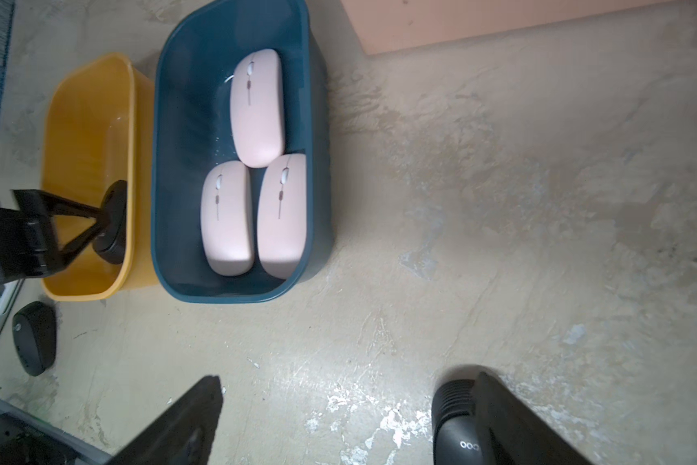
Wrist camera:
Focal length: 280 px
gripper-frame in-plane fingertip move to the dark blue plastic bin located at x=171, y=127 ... 0.17 metres left, 0.06 metres up
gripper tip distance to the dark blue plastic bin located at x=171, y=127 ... 0.29 metres
